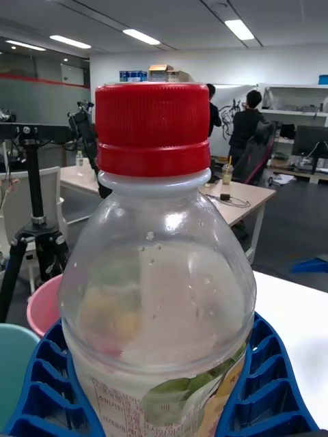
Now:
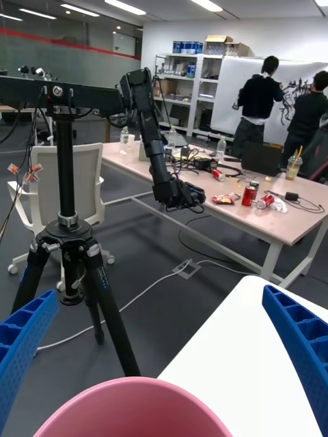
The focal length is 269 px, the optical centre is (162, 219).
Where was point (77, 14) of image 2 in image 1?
[23, 49]
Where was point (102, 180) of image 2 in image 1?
[62, 200]
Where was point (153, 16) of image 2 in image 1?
[98, 49]
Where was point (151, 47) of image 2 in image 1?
[99, 77]
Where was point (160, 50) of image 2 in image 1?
[108, 79]
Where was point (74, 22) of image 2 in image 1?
[21, 56]
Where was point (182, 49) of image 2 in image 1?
[128, 78]
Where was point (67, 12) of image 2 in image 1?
[13, 47]
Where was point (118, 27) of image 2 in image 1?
[65, 59]
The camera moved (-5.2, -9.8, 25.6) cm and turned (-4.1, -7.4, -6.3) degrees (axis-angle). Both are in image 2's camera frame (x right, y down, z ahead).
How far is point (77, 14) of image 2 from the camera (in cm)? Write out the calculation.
Same point in image 1: (23, 49)
Lens distortion: small
With the camera's turn undone = (23, 49) rotated by (4.1, 7.4, 6.3) degrees = (79, 18)
Parallax in y = 18 - 14 = 4 px, too small to triangulate
Estimated depth: about 621.3 cm
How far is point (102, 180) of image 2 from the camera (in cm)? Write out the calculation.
Same point in image 1: (62, 200)
Lens distortion: small
With the camera's turn undone = (62, 200) rotated by (4.1, 7.4, 6.3) degrees = (103, 173)
Parallax in y = 173 - 180 = -7 px, too small to triangulate
Estimated depth: about 184.9 cm
